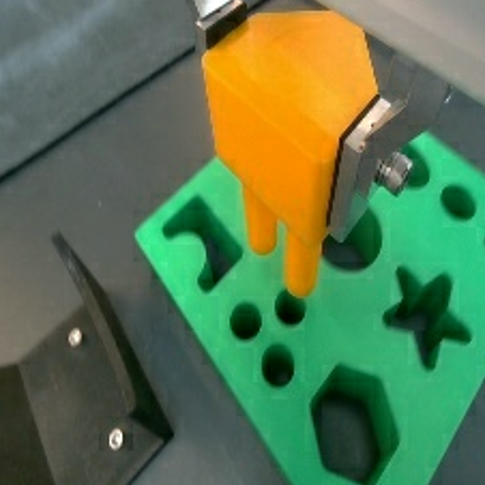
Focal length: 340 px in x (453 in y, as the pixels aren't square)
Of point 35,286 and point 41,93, point 41,93 is higher.
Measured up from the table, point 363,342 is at 2.0 inches.
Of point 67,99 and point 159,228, point 159,228 is higher.
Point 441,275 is 1.9 inches above the table.
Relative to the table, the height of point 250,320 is 1.2 inches.
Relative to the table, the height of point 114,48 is 1.2 inches.
